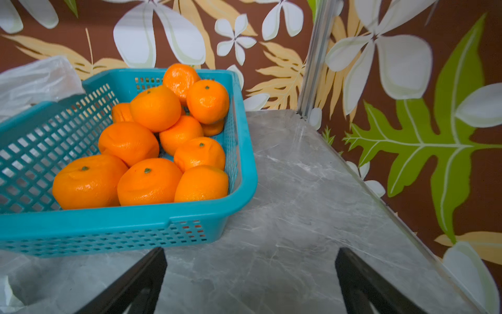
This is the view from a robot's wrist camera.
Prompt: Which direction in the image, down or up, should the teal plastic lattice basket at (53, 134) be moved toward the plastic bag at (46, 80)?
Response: up

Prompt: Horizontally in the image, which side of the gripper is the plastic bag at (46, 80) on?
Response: left

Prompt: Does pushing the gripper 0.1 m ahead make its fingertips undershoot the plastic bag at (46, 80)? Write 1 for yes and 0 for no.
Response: 1

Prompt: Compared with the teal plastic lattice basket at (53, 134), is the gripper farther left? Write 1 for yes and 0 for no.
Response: 0

